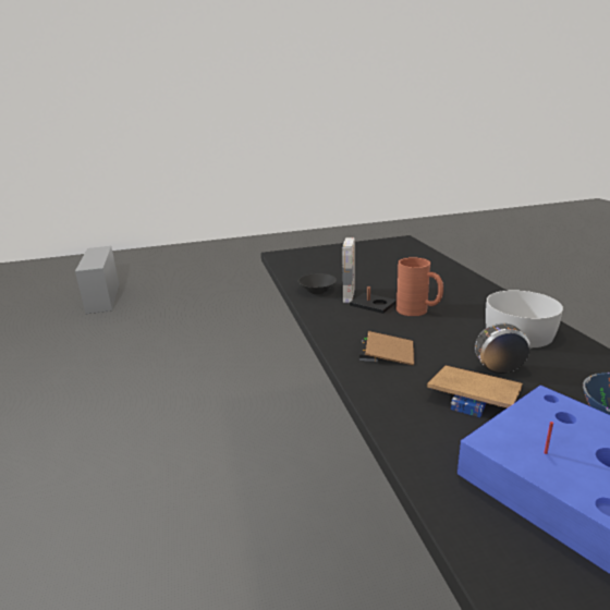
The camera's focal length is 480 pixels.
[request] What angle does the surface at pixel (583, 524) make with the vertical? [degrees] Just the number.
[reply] 0
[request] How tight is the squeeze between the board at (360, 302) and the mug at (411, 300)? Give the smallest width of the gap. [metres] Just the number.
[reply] 0.012
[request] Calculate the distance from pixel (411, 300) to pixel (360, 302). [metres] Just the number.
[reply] 0.126
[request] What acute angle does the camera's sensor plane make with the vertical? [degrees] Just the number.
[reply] 24
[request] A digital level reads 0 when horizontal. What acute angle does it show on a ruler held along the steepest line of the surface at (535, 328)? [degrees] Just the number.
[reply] 87
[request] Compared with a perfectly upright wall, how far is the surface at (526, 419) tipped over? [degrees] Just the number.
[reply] 90
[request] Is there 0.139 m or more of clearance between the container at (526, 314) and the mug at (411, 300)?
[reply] no
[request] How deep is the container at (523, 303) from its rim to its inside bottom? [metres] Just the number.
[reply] 0.057
